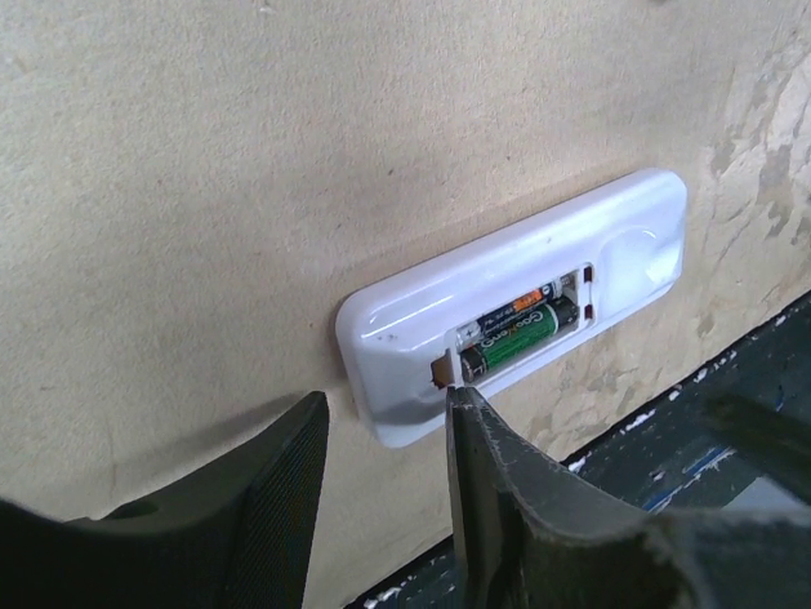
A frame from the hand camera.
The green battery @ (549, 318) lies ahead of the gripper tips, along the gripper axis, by 1.1 in.
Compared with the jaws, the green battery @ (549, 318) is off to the right.
